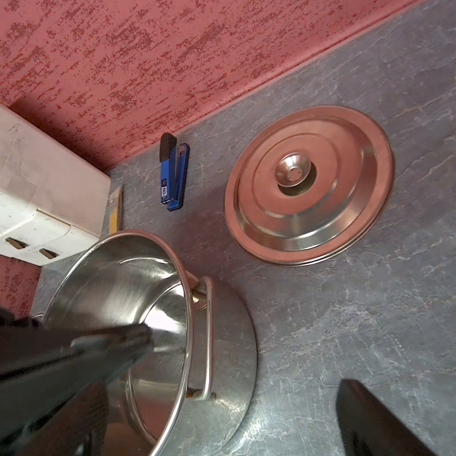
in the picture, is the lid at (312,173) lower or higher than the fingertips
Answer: higher
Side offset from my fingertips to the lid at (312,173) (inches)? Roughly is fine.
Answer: 5 right
